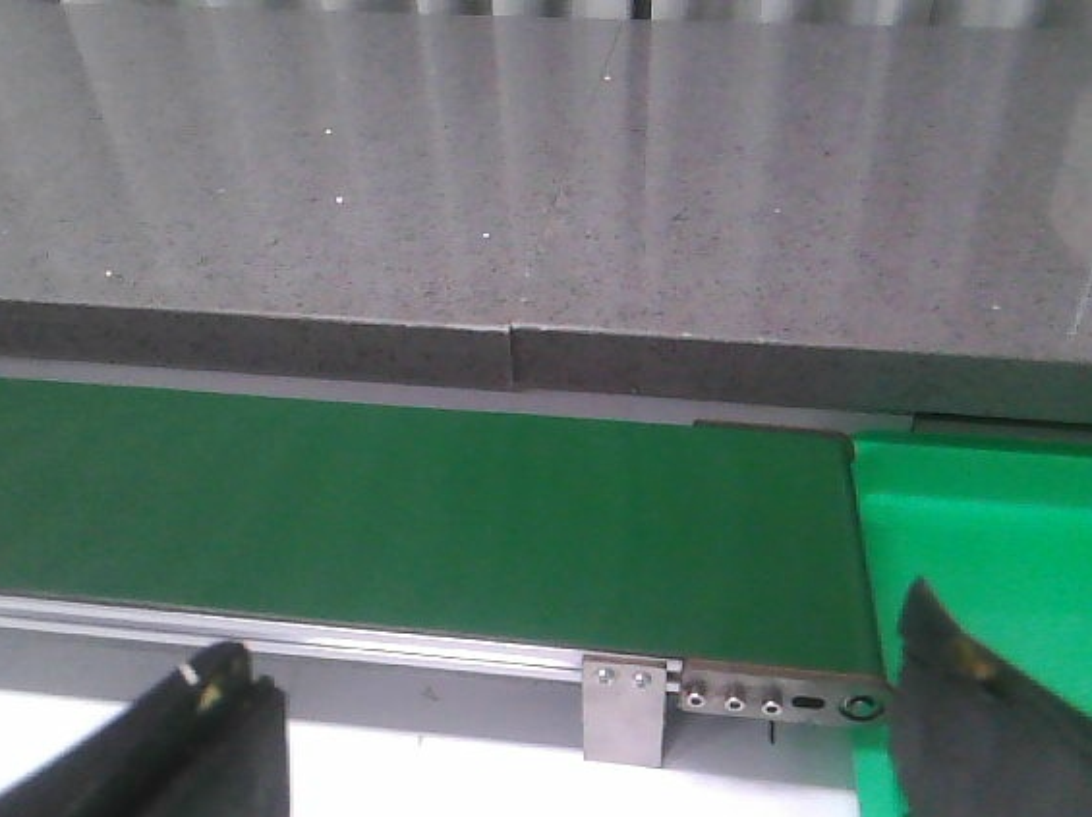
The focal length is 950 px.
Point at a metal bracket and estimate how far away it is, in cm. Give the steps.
Position in the image: (621, 686)
Edges: (582, 708), (663, 712)
Apparent span = √((663 − 582)² + (712 − 708)²) = 81 px
True span ≈ 3.3 cm
Distance = focal length × true span ÷ apparent span = 950 × 3.3 ÷ 81 = 38.7 cm
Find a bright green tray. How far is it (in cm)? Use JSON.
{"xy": [1052, 549], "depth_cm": 51.1}
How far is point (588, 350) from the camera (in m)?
0.52
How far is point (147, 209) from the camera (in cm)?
65.6
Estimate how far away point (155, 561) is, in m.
0.42
